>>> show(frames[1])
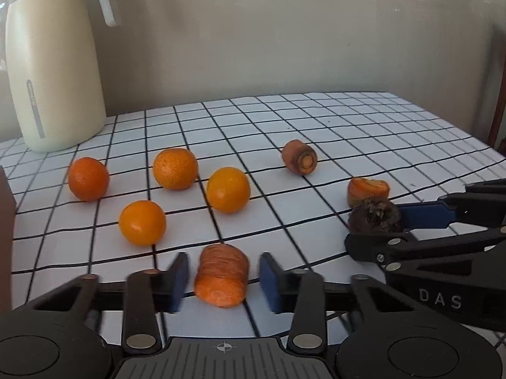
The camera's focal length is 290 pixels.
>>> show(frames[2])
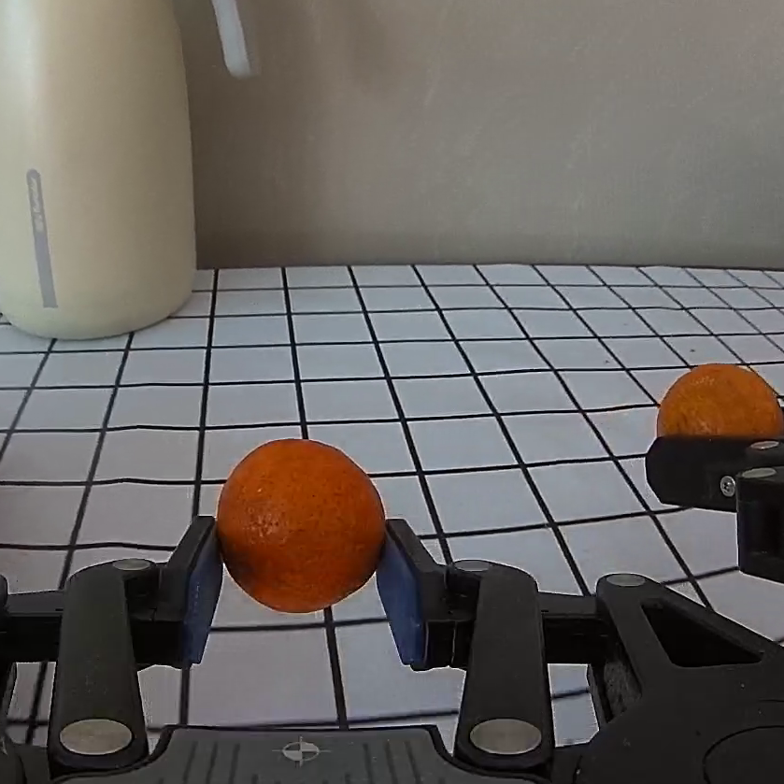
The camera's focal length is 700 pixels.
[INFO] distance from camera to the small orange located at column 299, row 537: 5.3 inches
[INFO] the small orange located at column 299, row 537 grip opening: 1.4 inches
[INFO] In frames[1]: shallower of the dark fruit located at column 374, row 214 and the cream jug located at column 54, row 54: The dark fruit
